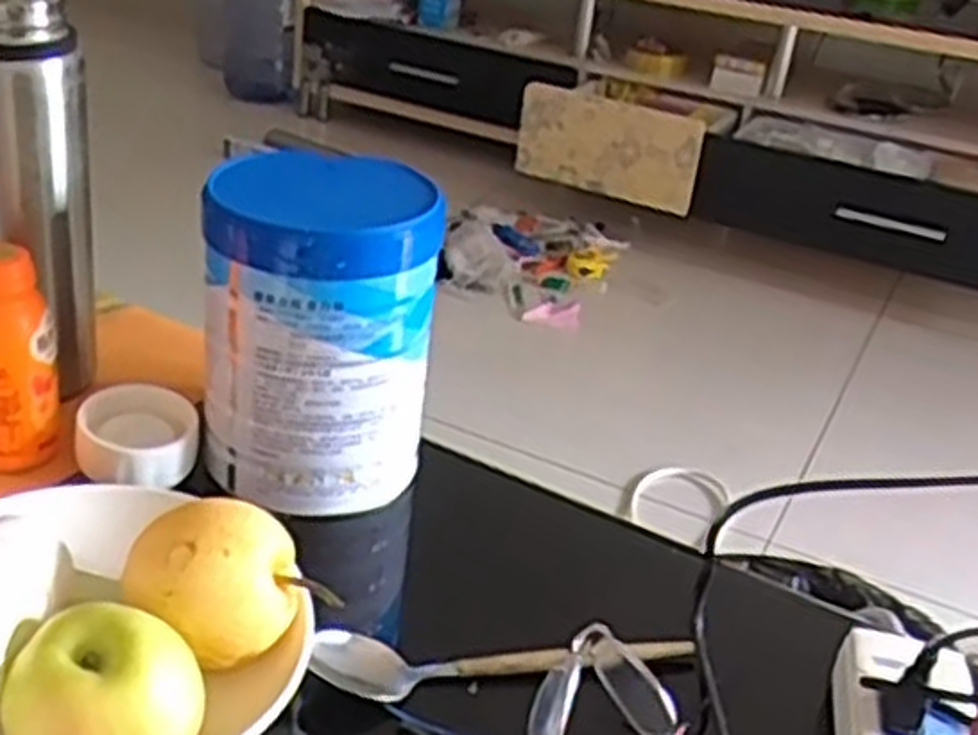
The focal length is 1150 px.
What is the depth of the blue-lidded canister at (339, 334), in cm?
65.0
